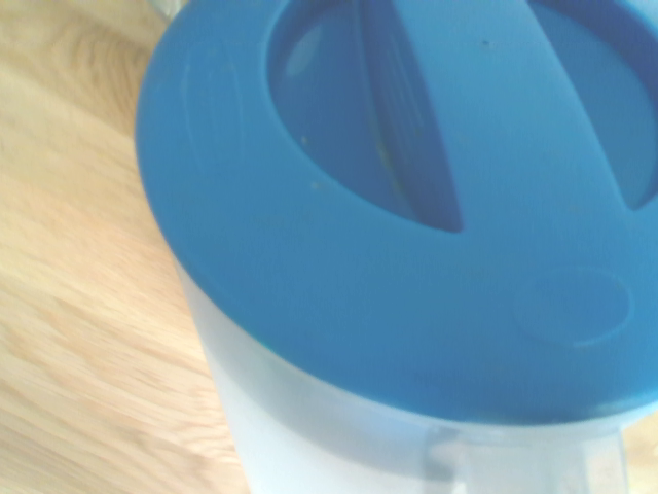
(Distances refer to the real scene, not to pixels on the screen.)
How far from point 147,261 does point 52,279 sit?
54mm

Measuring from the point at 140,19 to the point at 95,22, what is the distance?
0.03 metres

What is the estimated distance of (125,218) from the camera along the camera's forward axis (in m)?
0.38

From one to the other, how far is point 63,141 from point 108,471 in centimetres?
19.8

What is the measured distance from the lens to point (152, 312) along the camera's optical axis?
383 millimetres

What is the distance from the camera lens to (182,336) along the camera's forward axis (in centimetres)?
38.6

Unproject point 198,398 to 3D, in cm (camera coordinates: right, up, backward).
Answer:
(-8.1, -9.7, -38.6)

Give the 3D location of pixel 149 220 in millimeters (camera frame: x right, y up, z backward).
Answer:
(-111, 13, -384)

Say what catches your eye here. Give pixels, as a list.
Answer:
- blue lid [391, 206]

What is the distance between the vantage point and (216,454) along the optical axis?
0.39m

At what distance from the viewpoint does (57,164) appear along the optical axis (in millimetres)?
372

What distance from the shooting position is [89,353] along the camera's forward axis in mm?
374

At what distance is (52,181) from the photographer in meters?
0.37

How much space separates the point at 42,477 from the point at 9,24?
0.27 meters

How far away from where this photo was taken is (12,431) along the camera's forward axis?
1.197 ft
